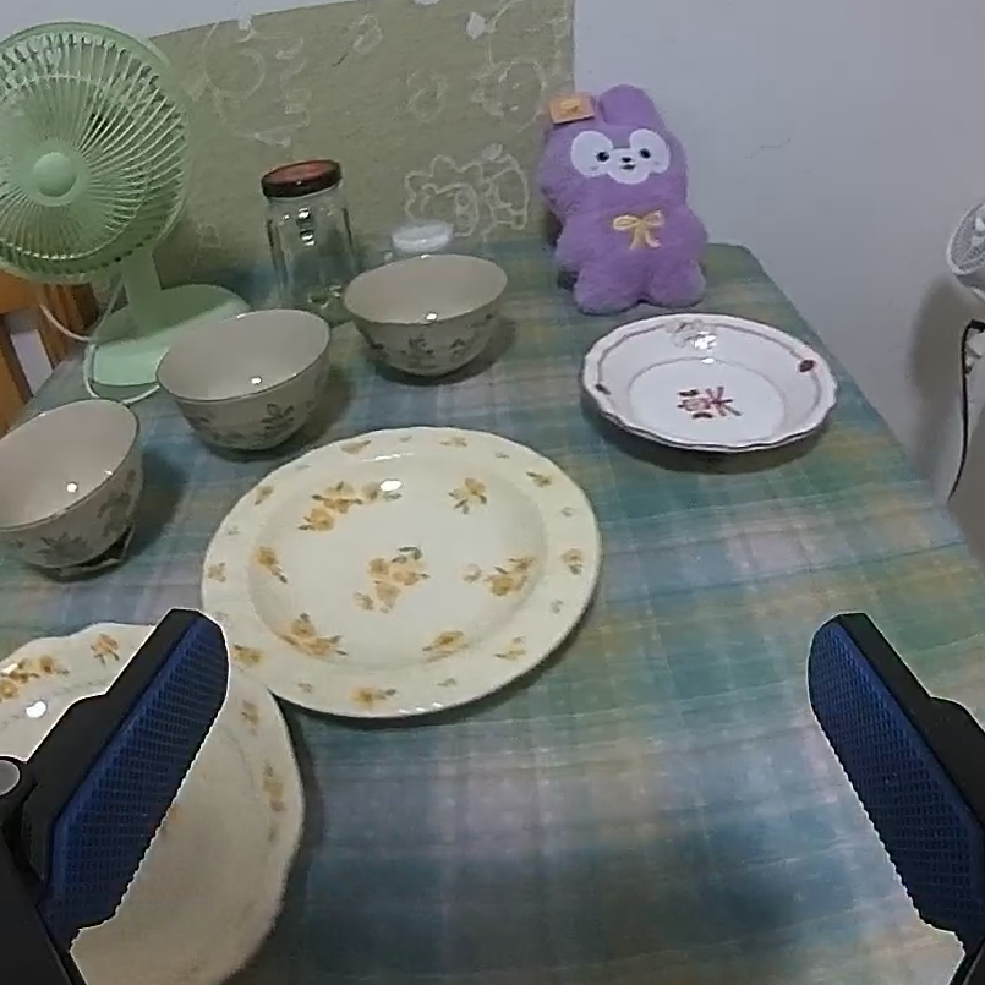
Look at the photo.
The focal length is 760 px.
**With a barrier placed midway between the green fan and the purple plush toy, which side of it in the image, right or left, would the arm reach to grab the green fan?**
left

**If the robot turned its wrist camera as little as possible so that the green fan just slipped out of view, would it turn left or right?**
right

